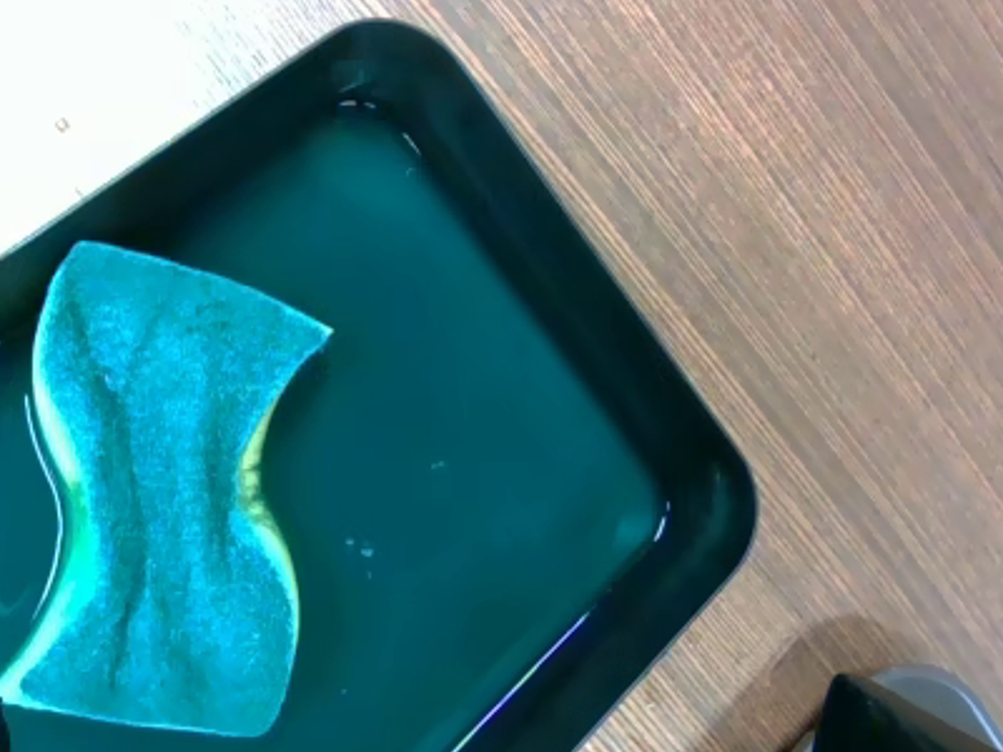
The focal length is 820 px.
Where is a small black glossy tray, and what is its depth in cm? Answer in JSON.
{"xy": [562, 510], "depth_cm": 26.3}
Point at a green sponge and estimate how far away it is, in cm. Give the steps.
Location: (164, 517)
Opposite edges: (139, 728), (190, 269)
Size in pixels = sqrt((190 - 139)^2 + (728 - 269)^2) = 462 px
Actual size: about 11.0 cm
Depth = focal length * actual size / size in pixels = 820 * 11.0 / 462 = 19.5 cm
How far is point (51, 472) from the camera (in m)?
0.214
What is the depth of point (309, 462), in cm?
23.9
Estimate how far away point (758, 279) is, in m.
0.300
